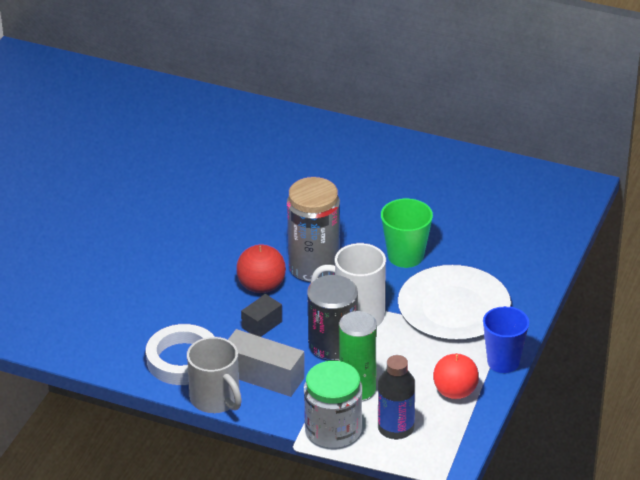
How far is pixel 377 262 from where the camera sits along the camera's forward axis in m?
3.056

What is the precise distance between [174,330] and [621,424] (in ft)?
4.700

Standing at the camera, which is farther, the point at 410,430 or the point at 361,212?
the point at 361,212

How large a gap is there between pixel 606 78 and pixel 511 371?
0.549 metres

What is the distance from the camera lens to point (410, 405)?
9.362 ft

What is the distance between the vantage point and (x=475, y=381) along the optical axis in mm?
2923

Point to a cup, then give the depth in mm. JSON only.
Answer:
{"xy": [406, 231], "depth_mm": 3119}

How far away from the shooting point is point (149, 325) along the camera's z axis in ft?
10.109

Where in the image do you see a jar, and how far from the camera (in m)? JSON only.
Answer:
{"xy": [312, 226], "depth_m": 3.079}

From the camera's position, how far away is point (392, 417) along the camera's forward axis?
2858 mm

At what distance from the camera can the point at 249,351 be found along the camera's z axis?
2955mm

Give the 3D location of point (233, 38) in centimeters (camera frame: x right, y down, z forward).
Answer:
(-14.9, -34.7, 349.4)

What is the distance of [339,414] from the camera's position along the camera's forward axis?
2.826 metres

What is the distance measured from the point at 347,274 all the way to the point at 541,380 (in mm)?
815

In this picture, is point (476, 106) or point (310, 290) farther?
point (476, 106)

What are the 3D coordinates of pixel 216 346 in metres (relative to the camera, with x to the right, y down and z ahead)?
(-0.150, 0.154, 2.944)

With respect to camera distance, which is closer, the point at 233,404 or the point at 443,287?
the point at 233,404

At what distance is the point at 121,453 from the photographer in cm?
412.0

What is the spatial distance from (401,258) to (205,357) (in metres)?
0.389
